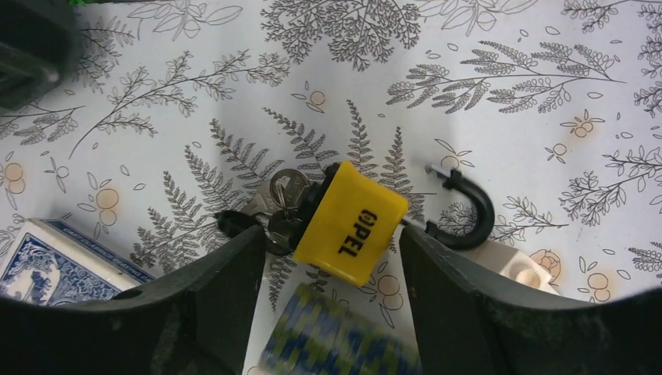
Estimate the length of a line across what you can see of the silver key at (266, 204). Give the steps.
Actual size ~ 1.3 cm
Edge pixels: (255, 196), (275, 211)
Apparent size = sqrt((275 - 255)**2 + (211 - 196)**2) = 25 px
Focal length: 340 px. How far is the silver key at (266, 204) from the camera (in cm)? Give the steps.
Distance = focal length * actual size / apparent size = 340 * 1.3 / 25 = 17.7 cm
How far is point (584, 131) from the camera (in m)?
0.160
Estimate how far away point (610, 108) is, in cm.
15.9
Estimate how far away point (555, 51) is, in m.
0.162
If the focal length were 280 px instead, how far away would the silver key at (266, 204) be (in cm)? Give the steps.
Distance = focal length * actual size / apparent size = 280 * 1.3 / 25 = 14.6 cm
